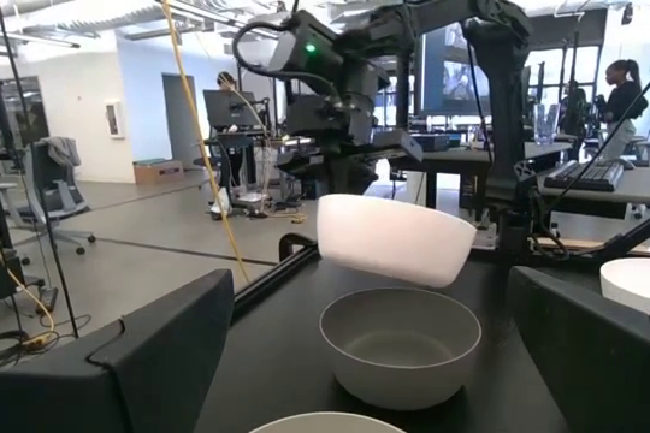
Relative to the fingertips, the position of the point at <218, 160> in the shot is higher.
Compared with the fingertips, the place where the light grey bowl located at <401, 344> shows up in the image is lower.
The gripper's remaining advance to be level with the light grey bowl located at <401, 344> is 0.273 metres.
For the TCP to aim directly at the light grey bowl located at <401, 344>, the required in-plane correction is 0.062 metres right and 0.230 metres down.
